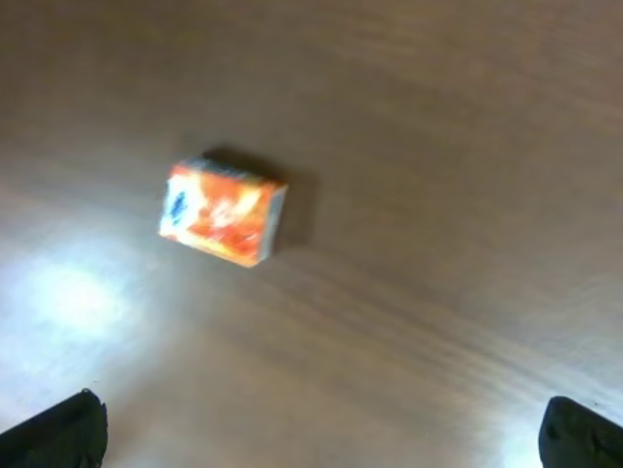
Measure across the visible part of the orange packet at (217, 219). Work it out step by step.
Physical span ≈ 5.8 cm
Endpoints: (207, 252), (234, 169)
Span in the image = √((234 − 207)² + (252 − 169)²) = 87 px
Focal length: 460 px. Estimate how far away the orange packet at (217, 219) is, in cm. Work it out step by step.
Depth = focal length × physical span / span in the image = 460 × 5.8 / 87 = 30.7 cm
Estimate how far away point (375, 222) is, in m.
0.30
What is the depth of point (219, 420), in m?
0.37
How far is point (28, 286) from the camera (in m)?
0.40
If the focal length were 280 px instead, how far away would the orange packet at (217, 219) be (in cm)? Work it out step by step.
Depth = focal length × physical span / span in the image = 280 × 5.8 / 87 = 18.7 cm
